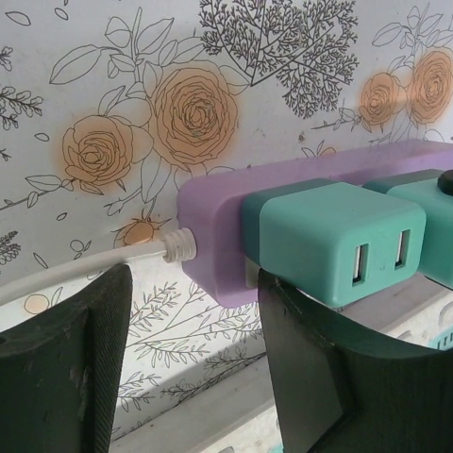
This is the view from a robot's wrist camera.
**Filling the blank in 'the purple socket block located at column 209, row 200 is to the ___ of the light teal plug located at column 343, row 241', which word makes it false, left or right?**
right

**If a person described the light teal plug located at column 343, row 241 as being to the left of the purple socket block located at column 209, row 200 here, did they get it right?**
no

